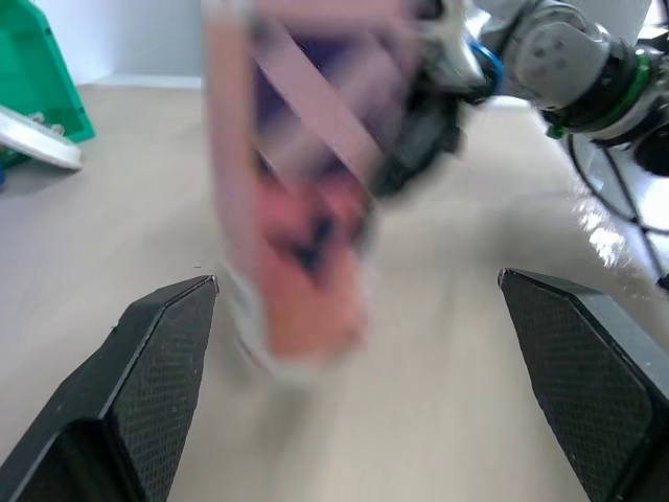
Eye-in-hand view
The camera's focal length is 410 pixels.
Q: i need the depth for pixel (x=450, y=351)
A) 0.43 meters
B) 0.25 meters
A: B) 0.25 meters
Q: Which is the far one, pixel (x=629, y=95) or pixel (x=201, y=310)?
A) pixel (x=629, y=95)
B) pixel (x=201, y=310)
A: A) pixel (x=629, y=95)
Q: Is it pixel (x=512, y=272) or pixel (x=365, y=385) that's farther from the camera?
A) pixel (x=512, y=272)
B) pixel (x=365, y=385)
A: B) pixel (x=365, y=385)
Q: what is distance of pixel (x=86, y=118) to the camera
A) 0.50 meters
B) 0.26 meters
C) 0.13 meters
A: A) 0.50 meters
Q: Looking at this photo, what's the depth of pixel (x=33, y=56)?
A) 0.31 meters
B) 0.45 meters
A: B) 0.45 meters
Q: How far do you reckon pixel (x=450, y=351) is from pixel (x=512, y=272)?
A) 0.16 meters
B) 0.09 meters
A: A) 0.16 meters
Q: need distance pixel (x=629, y=95) to pixel (x=365, y=385)
A) 0.26 meters
B) 0.52 meters
A: A) 0.26 meters
